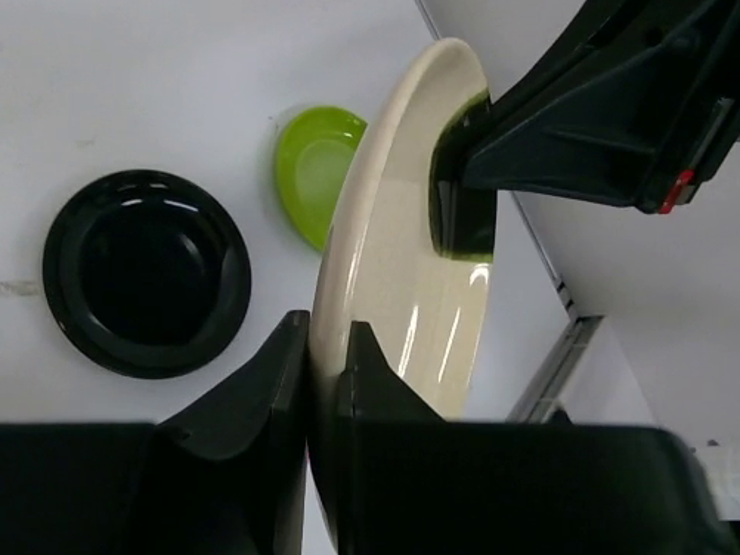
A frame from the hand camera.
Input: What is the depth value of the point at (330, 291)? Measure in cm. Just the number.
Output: 11.2
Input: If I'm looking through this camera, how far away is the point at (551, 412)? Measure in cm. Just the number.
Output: 71.3
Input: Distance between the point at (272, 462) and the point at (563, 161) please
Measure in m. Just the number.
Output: 0.192
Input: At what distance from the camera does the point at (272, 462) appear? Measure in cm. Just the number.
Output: 6.6
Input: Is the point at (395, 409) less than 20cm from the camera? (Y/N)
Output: Y.
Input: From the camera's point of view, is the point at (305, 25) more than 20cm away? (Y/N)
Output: Y.
